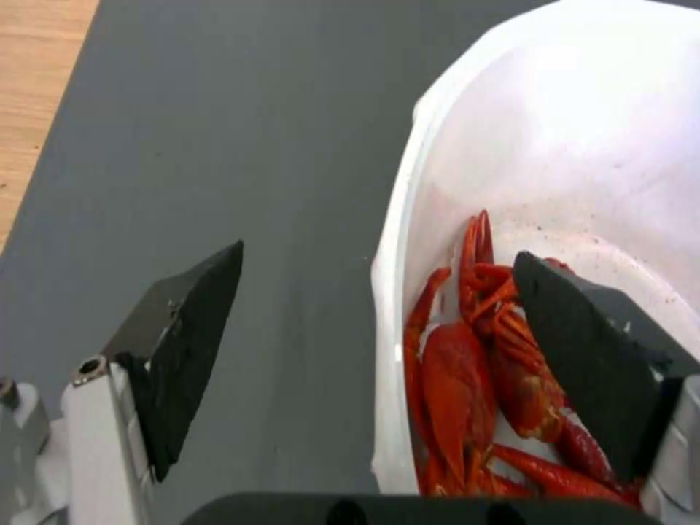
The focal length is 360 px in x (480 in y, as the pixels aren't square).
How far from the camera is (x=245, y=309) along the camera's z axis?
0.178m

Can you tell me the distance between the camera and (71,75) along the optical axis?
0.222 meters

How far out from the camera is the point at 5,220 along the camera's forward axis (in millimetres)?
183

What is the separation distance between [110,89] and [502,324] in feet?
0.815

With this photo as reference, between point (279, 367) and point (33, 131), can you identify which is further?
point (33, 131)

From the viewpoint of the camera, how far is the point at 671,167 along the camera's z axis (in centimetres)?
15.3

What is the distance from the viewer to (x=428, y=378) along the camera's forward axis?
5.70 inches

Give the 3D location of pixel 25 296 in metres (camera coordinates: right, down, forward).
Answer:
(-0.156, 0.013, 0.168)

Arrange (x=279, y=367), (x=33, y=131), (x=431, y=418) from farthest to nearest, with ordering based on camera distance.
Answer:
1. (x=33, y=131)
2. (x=279, y=367)
3. (x=431, y=418)

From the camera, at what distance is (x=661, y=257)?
16.3cm

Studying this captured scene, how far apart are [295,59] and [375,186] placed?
0.318 feet

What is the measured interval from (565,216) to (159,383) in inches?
7.04

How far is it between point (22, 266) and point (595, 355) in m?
0.239

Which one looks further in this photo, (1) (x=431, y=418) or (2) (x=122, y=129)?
(2) (x=122, y=129)

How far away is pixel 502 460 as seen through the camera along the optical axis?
142 millimetres

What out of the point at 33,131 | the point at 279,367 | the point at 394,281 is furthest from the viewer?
the point at 33,131

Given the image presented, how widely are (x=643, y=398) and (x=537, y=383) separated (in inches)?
2.56

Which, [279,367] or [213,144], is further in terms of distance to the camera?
[213,144]

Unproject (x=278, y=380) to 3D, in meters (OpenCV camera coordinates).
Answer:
(-0.034, 0.042, 0.167)

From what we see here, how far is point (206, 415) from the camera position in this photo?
15.8 cm

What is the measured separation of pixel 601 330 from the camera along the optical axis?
0.082m

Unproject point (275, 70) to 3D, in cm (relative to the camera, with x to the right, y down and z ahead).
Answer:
(-5.1, -9.9, 24.3)

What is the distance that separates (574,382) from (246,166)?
0.181 metres
